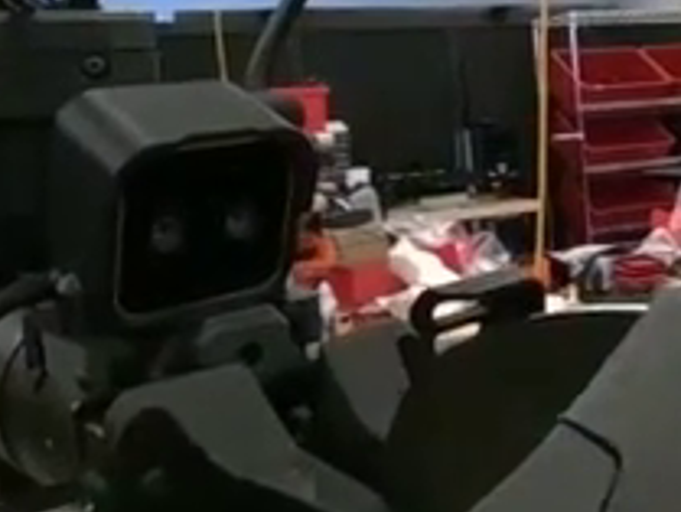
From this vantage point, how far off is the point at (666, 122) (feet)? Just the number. 16.8
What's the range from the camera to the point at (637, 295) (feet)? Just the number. 8.8
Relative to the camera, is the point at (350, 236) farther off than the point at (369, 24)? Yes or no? No
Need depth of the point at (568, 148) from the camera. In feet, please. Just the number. 17.2
